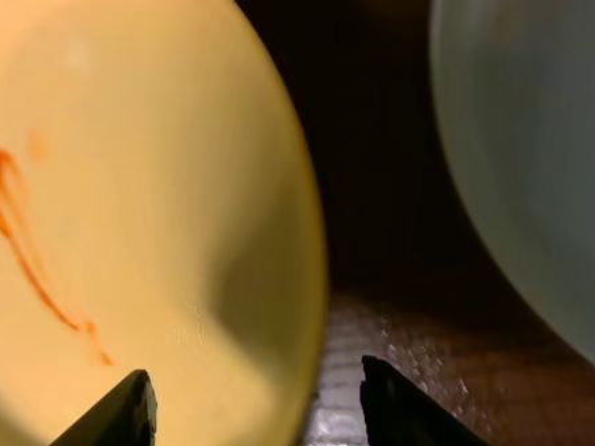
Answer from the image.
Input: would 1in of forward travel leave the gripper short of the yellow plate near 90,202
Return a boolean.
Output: true
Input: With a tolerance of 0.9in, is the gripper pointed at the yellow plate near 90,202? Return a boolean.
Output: false
